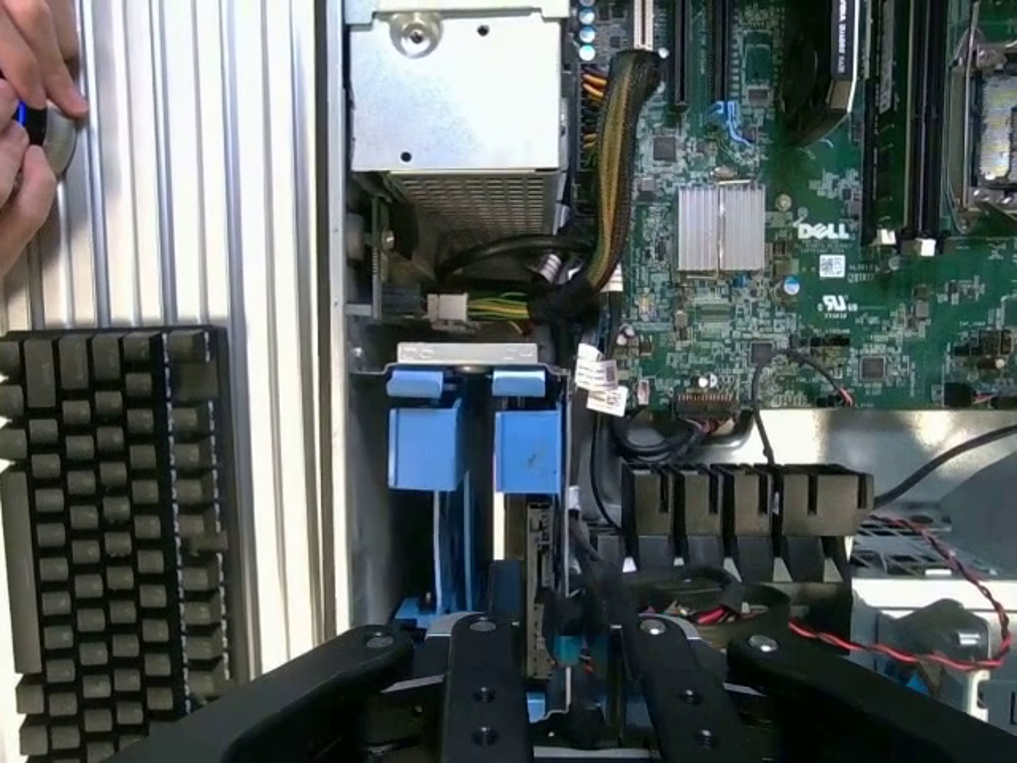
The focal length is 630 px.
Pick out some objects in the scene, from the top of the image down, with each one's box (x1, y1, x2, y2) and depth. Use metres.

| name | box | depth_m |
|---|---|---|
| green motherboard | [618, 0, 1017, 410] | 0.327 |
| black graphics card | [780, 0, 860, 145] | 0.265 |
| black cable bundle | [528, 51, 661, 323] | 0.248 |
| silver heat sink | [674, 184, 766, 272] | 0.321 |
| black cable bundle | [434, 234, 590, 283] | 0.250 |
| black keyboard | [0, 327, 238, 761] | 0.341 |
| blue drive bracket | [386, 369, 464, 493] | 0.201 |
| blue drive bracket | [494, 407, 564, 496] | 0.199 |
| black cable bundle | [610, 407, 707, 463] | 0.325 |
| black cable bundle | [874, 424, 1017, 509] | 0.308 |
| red and black wire | [788, 518, 1012, 672] | 0.269 |

